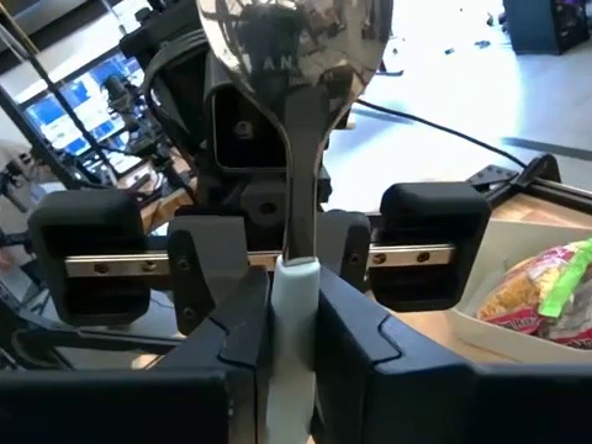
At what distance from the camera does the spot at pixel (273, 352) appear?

The depth is 8.9 centimeters.

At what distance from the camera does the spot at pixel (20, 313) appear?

The depth is 47.2 centimeters.

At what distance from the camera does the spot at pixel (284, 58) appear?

The depth is 8.2 centimeters.

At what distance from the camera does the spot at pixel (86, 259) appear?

The depth is 16.0 centimeters.

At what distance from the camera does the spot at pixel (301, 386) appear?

The depth is 9.4 centimeters.

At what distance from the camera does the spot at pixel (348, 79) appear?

The depth is 8.4 centimeters.

